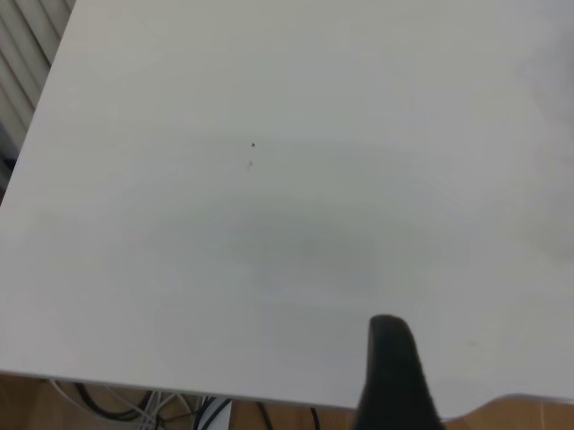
<question>What is the depth value of the spot at (431,41)?</question>
<answer>About 619 mm from the camera.</answer>
<question>How far from the camera would you say the spot at (411,318) is?</question>
<answer>Close to 469 mm.</answer>
<question>Q: distance between the spot at (411,318) and the spot at (431,41)?</question>
<answer>Somewhere around 312 mm.</answer>
<question>what depth is the spot at (102,224) at</question>
<answer>About 520 mm from the camera.</answer>
